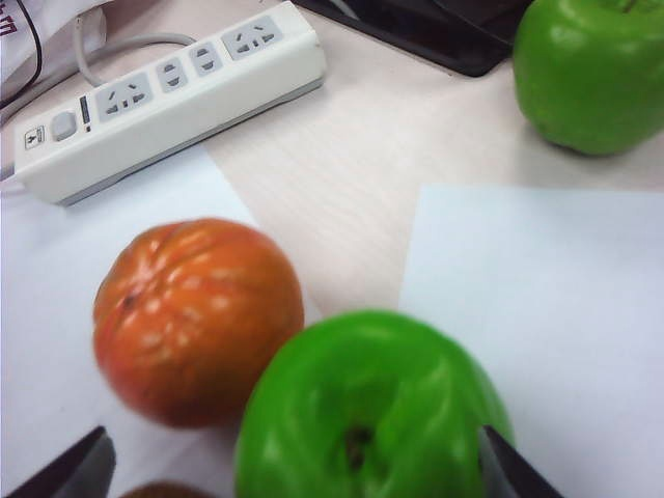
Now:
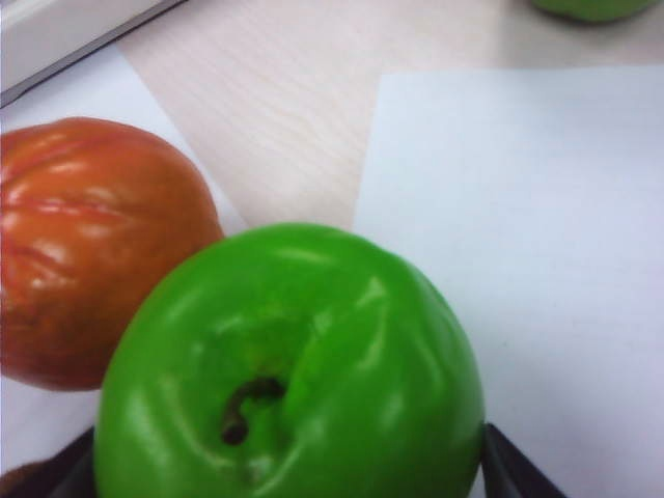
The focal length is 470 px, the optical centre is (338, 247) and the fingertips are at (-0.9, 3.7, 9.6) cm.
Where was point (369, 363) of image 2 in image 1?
[442, 418]
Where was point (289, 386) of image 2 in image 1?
[376, 432]
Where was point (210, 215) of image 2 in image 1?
[299, 294]
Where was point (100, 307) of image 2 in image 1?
[228, 362]
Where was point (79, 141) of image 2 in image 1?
[215, 238]
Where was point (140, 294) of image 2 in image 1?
[253, 353]
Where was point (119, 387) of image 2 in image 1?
[257, 427]
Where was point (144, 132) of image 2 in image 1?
[253, 229]
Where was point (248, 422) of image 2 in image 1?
[363, 456]
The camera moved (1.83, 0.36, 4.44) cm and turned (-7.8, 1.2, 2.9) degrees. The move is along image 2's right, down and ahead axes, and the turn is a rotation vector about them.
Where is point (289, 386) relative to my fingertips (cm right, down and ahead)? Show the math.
Match in image 1: (376, 432)
Lens distortion: small
Corrected for the turn = (376, 432) rotated by (7.8, -1.2, -2.9) degrees = (372, 359)
Disparity in x = 372 - 289 = 83 px
Pixels from centre = 372 - 338 = 34 px
Depth = (focal length * move right - pixels from centre * move ahead) / disparity = (470 * 1.83 - 34 * 4.44) / 83 = (860.1 - 150.96) / 83 = 709.14 / 83 = 8.5 cm
Right of the camera = (x - centre x) * depth / focal length = (289 - 338) * 8.5 / 470 = -0.9 cm
Down from the camera = (y - centre y) * depth / focal length = (386 - 247) * 8.5 / 470 = 2.5 cm
From the fingertips = (right, down, depth) - fingertips = (-0.9, 2.5, 8.5) - (-0.9, 3.7, 9.6) = (0.0, -1.2, -1.1) cm
Would the fingertips close on that exact spot? maybe
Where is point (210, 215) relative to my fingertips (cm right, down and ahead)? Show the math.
Match in image 1: (299, 294)
Lens distortion: small
Corrected for the turn = (299, 294) rotated by (7.8, -1.2, -2.9) degrees = (290, 232)
Disparity in x = 290 - 210 = 80 px
Pixels from centre = 290 - 338 = -48 px
Depth = (focal length * move right - pixels from centre * move ahead) / disparity = (470 * 1.83 - (-48) * 4.44) / 80 = (860.1 - (-213.12)) / 80 = 1073.22 / 80 = 13.4 cm
Right of the camera = (x - centre x) * depth / focal length = (210 - 338) * 13.4 / 470 = -3.6 cm
Down from the camera = (y - centre y) * depth / focal length = (215 - 247) * 13.4 / 470 = -0.9 cm
From the fingertips = (right, down, depth) - fingertips = (-3.6, -0.9, 13.4) - (-0.9, 3.7, 9.6) = (-2.7, -4.6, 3.8) cm
Would the fingertips close on that exact spot? no
